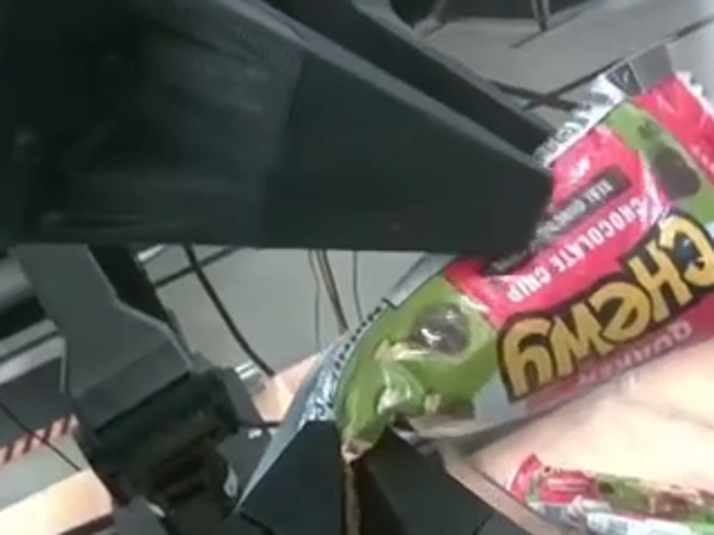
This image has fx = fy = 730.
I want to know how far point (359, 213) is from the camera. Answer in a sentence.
That's 4.2 in.
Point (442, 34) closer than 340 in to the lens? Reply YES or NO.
YES.
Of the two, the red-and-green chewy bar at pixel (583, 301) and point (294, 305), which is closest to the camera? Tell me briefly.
Looks like the red-and-green chewy bar at pixel (583, 301).
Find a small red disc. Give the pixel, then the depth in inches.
The camera can't see the small red disc from here.
